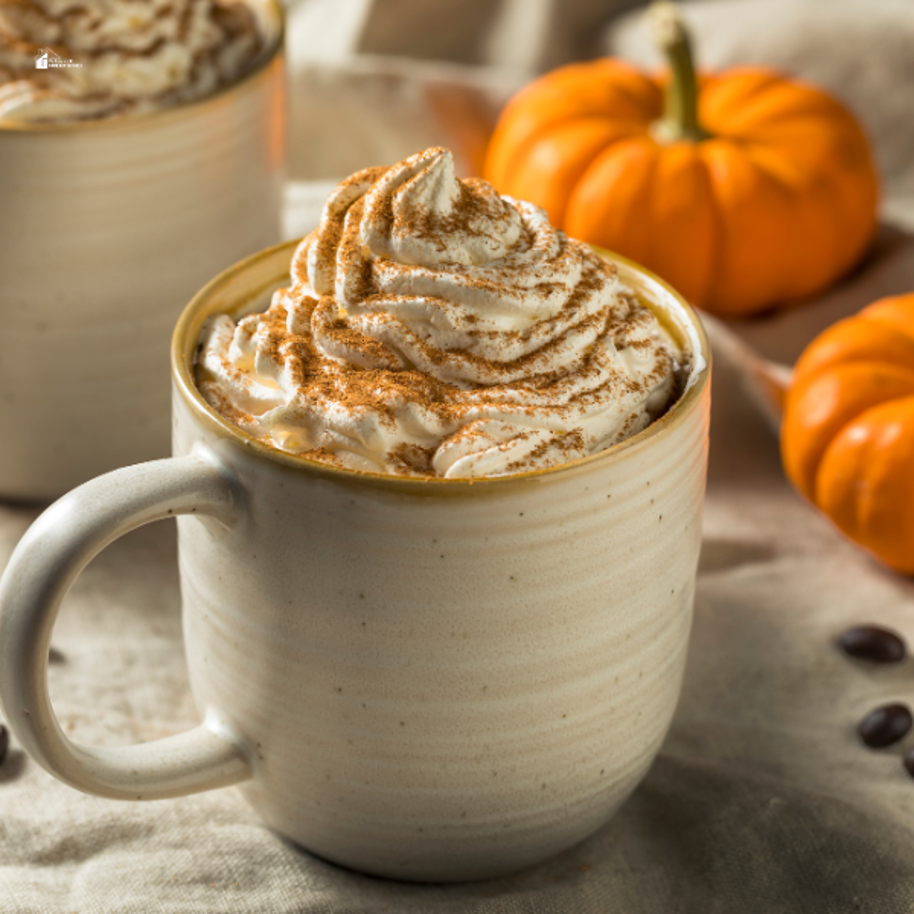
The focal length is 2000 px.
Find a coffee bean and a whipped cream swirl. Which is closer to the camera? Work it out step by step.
Coffee bean: pixel (873, 643), depth ≈ 37.7 cm
Whipped cream swirl: pixel (439, 335), depth ≈ 29.8 cm
Comparison: 29.8 < 37.7
Closer: whipped cream swirl
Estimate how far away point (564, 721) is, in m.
0.296
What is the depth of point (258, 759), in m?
0.307
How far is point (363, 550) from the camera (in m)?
0.278
